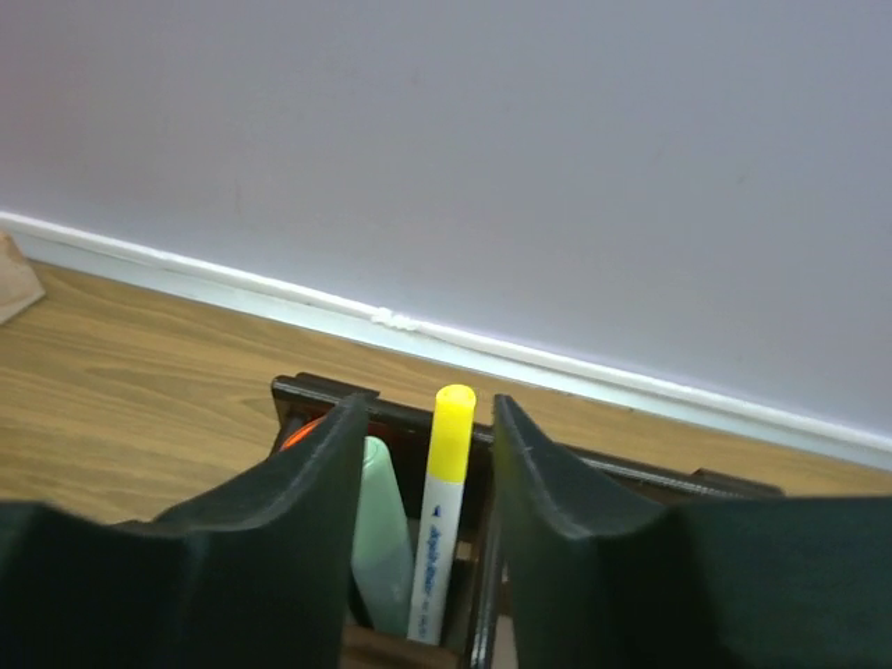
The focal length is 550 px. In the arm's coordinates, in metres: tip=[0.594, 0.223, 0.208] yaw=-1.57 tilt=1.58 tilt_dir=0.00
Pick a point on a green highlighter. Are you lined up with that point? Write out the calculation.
Green highlighter: pixel (382, 565)
Going straight down, the gripper lands at: (416, 459)
Error right in the picture ≈ -0.008 m
Error up in the picture ≈ -0.022 m
Picture right, in the arm's axes = (cos(yaw), sin(yaw)) = (cos(-1.57), sin(-1.57)) = (0.001, -1.000)
Picture up, in the arm's axes = (-sin(yaw), cos(yaw)) = (1.000, 0.001)
Move = error right × picture right + error up × picture up = -0.008 × (0.001, -1.000) + (-0.022) × (1.000, 0.001) = (-0.022, 0.008) m
Target = tip + move = (0.594, 0.223) + (-0.022, 0.008) = (0.572, 0.231) m
Length of the move = √((-0.022)² + 0.008²) = 0.023 m
Lined up (within 0.02 m)? 0.023 ≥ 0.02, so no
